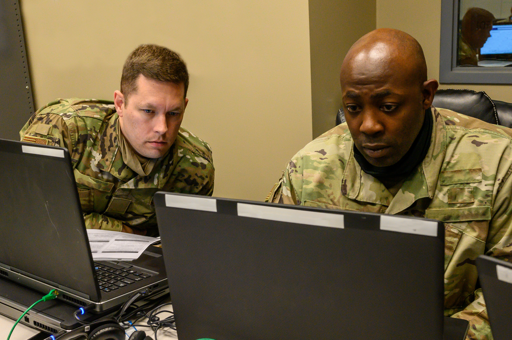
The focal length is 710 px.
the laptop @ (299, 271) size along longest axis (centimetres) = 42
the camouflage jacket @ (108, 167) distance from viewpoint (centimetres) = 196
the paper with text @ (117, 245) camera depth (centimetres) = 163
